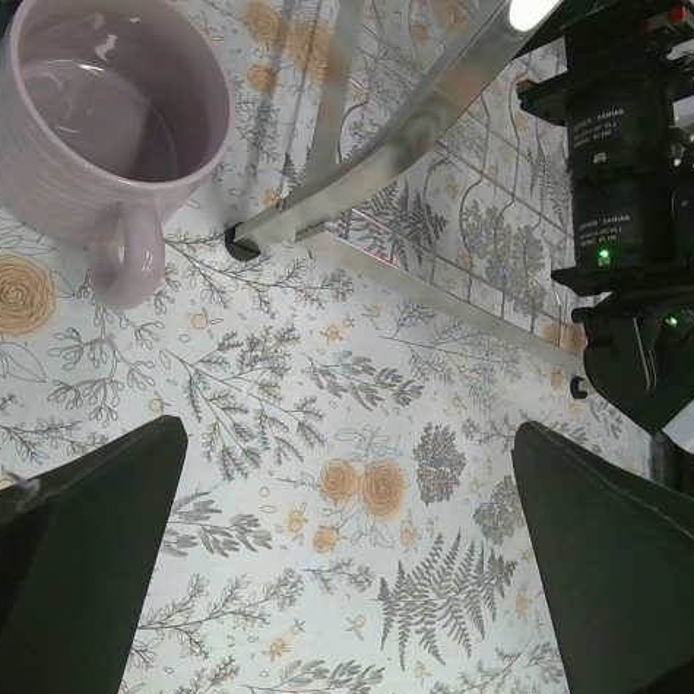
Which side, right or left, should the arm veer to deliberately nudge the lilac mug?
left

Gripper's leading side when heading for the lilac mug, camera view: right or left?
left

